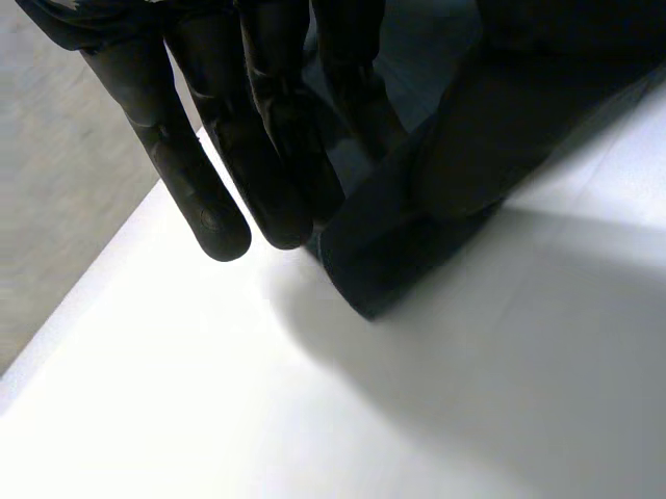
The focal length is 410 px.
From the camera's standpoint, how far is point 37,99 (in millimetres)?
473

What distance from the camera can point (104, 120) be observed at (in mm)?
512

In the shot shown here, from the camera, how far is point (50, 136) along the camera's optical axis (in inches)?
19.21

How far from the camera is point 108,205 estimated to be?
0.539 meters

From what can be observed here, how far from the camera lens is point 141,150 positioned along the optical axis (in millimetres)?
542

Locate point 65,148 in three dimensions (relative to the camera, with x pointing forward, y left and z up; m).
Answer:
(0.498, 0.331, 0.129)

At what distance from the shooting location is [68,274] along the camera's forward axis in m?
0.534

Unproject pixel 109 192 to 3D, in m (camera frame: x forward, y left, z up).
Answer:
(0.536, 0.296, 0.080)

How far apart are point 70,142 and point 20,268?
0.170m

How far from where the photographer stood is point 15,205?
487mm

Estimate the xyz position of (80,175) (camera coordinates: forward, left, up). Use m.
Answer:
(0.514, 0.321, 0.099)

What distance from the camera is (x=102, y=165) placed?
0.524m

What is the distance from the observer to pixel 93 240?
1.768ft
